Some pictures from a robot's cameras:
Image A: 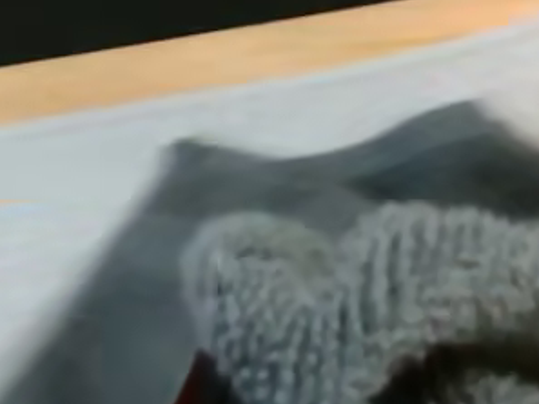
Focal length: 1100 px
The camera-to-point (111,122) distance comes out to 47.1 centimeters.
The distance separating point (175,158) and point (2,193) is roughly 7.8 centimeters.
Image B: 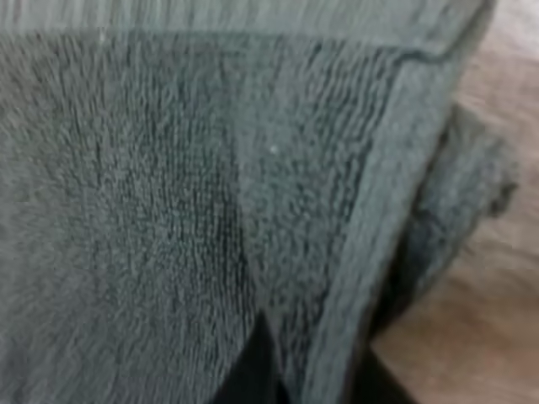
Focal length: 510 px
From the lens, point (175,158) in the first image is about 44.9 centimeters away.
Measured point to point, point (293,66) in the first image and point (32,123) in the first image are 11.7 centimeters apart.
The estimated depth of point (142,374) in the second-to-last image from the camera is 41.7 centimeters.
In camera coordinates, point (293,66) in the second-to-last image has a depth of 46.7 centimeters.
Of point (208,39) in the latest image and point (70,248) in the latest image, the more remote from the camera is point (70,248) in the latest image.
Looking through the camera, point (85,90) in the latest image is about 17.6 centimeters away.
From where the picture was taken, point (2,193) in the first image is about 46.6 centimeters away.
